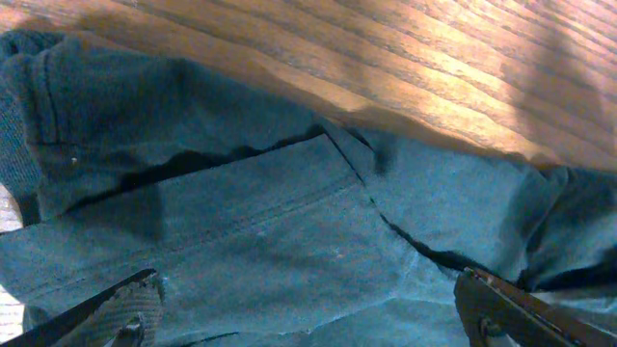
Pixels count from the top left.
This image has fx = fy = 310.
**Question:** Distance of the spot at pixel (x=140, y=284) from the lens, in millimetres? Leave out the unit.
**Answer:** 83

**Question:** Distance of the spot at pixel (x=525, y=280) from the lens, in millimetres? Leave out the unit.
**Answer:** 204

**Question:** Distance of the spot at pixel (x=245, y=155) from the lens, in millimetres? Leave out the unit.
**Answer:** 128

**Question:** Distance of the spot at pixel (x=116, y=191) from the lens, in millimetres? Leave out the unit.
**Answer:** 114

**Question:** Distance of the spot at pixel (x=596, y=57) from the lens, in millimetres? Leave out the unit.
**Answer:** 195

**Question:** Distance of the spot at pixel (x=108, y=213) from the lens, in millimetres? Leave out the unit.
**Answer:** 111

